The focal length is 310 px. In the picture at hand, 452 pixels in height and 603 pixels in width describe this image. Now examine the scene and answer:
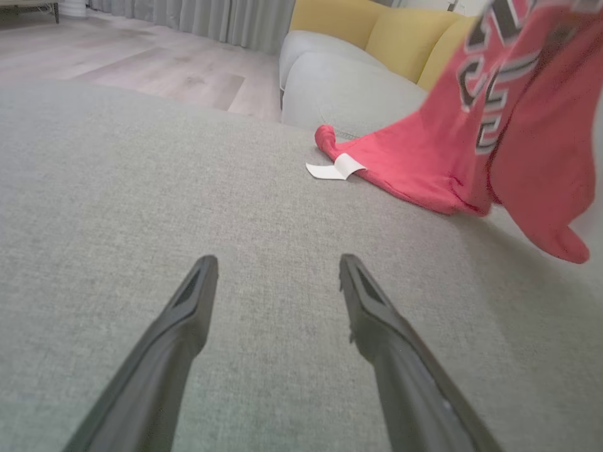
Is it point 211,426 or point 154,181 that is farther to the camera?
point 154,181

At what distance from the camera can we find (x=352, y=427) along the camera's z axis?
0.433 ft

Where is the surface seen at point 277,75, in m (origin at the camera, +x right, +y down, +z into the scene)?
(-0.191, -1.214, 2.511)

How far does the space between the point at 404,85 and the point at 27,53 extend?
184.8cm

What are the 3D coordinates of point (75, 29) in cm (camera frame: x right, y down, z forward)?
(-164.2, -144.2, 210.6)

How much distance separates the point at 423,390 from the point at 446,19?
1856mm

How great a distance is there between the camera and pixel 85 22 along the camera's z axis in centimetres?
235.9

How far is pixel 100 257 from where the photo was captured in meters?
0.16

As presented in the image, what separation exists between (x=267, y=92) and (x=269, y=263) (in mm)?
2011

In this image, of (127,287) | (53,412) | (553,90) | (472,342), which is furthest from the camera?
(553,90)

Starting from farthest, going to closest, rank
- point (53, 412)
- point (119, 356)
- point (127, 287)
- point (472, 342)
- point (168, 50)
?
point (168, 50)
point (472, 342)
point (127, 287)
point (119, 356)
point (53, 412)

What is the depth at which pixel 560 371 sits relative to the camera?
0.19m

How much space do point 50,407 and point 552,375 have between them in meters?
0.26

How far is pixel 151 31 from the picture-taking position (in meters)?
2.73

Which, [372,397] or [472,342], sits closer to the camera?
[372,397]

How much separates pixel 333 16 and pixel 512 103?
106.19 inches

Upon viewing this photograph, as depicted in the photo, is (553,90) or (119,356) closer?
(119,356)

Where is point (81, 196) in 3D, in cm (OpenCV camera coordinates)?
(-14.1, -1.9, 18.5)

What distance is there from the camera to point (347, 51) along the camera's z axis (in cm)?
170.2

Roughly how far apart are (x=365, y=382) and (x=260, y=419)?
0.176ft

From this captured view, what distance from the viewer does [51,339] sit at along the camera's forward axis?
0.397 ft

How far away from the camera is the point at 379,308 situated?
82 millimetres

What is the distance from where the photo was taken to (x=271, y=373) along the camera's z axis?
0.452 ft
